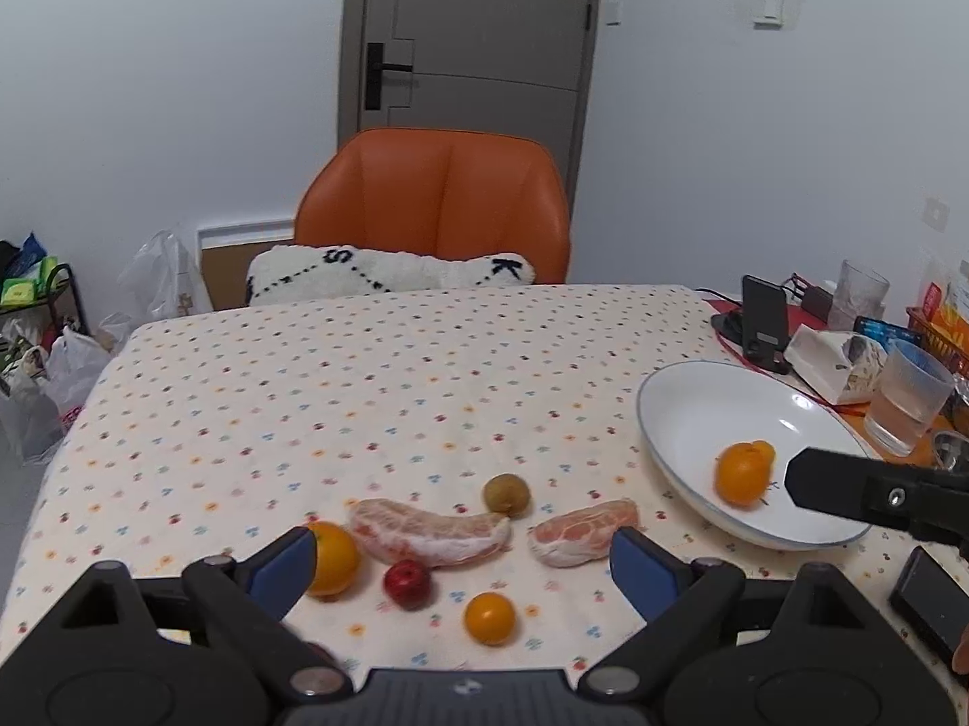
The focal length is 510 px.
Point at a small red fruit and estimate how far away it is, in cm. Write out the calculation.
Position in the image: (408, 583)
Edge pixels: (391, 566), (427, 602)
Span in the image = √((427 - 391)² + (602 - 566)²) = 51 px
True span ≈ 2.5 cm
Depth = focal length × true span / span in the image = 510 × 2.5 / 51 = 25.0 cm
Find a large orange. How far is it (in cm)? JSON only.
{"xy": [336, 552], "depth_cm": 23.1}
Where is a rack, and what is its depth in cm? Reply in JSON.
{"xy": [62, 301], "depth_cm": 129.7}
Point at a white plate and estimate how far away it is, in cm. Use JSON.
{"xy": [694, 409], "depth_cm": 37.8}
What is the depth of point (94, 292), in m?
1.42
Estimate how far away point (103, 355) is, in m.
1.19
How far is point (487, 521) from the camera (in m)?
0.27
